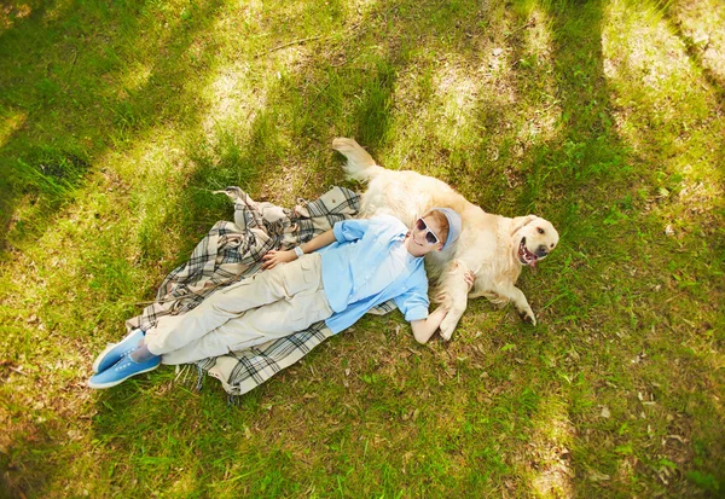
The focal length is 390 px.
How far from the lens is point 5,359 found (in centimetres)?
349

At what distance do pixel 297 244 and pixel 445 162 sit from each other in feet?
6.18

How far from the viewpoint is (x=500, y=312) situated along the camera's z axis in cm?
384

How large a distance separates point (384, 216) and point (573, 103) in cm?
271

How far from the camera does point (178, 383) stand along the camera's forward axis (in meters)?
3.44

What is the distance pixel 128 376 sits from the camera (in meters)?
3.31

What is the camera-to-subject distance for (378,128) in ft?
14.3

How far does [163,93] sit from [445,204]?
345 cm

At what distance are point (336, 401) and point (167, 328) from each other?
1592 mm

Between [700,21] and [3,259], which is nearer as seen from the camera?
[3,259]

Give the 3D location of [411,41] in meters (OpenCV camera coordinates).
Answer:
(0.59, -2.51, 4.72)

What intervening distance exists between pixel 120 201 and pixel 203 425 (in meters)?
2.45

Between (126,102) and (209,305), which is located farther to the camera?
(126,102)

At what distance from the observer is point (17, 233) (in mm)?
3924

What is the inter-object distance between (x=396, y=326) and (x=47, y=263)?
11.5 feet

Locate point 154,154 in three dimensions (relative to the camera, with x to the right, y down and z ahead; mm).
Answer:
(-2280, -1044, 4266)

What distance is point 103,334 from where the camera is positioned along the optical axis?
3607 mm

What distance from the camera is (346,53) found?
184 inches

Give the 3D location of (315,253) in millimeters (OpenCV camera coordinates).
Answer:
(-431, 34, 3615)

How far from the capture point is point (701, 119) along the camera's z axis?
439cm

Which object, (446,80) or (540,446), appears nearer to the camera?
(540,446)
